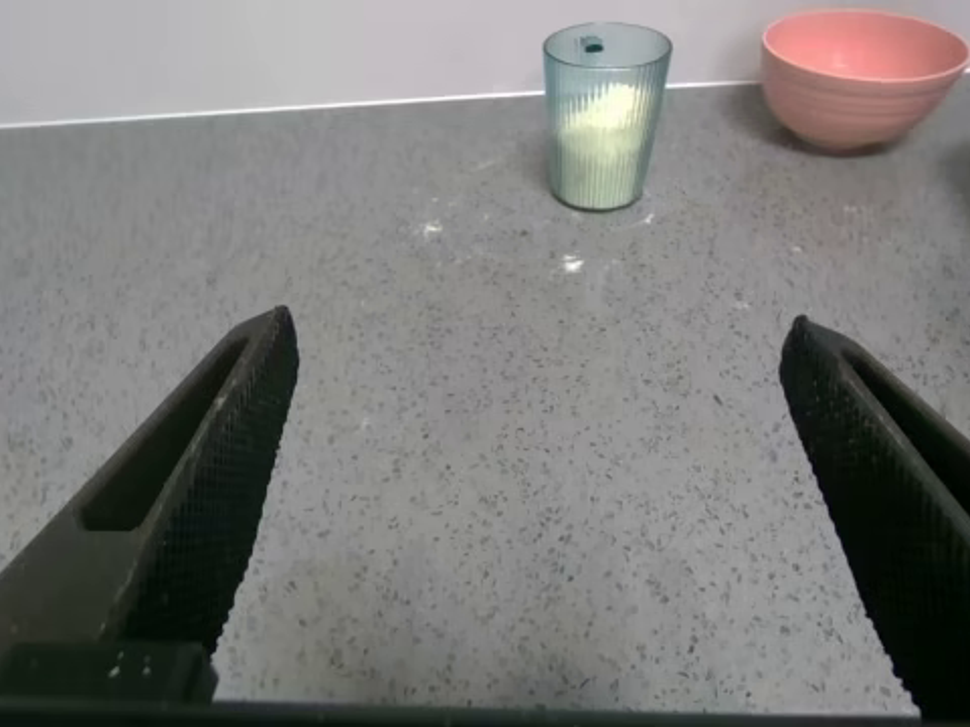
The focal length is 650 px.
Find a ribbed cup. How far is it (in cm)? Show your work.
Position in the image: (595, 154)
Edges: (550, 116), (657, 116)
Size in pixels = 657 − 550 = 107 px
Real size ≈ 7.1 cm
Depth = focal length × real size ÷ size in pixels = 650 × 7.1 ÷ 107 = 43.1 cm
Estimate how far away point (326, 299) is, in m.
0.425
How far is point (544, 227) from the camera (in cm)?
47.1
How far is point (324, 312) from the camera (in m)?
0.416
